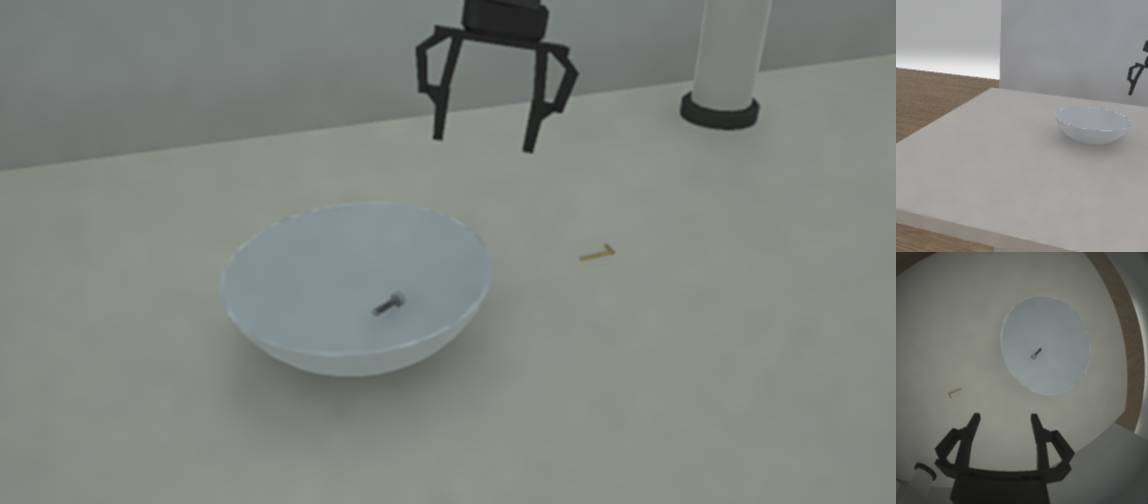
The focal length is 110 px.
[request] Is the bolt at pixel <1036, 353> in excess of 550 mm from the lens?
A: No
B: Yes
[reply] A
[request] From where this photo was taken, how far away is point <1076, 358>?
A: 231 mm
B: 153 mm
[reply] A
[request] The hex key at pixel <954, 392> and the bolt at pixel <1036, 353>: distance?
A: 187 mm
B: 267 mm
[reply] A
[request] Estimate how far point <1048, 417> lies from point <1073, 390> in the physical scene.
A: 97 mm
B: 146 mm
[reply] A
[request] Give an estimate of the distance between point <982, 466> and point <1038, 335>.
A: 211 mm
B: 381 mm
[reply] B
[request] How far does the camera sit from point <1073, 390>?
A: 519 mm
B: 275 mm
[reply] B
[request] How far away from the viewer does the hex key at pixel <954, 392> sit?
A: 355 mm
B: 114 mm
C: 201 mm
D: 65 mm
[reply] C
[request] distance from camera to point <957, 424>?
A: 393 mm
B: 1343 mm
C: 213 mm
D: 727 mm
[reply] C
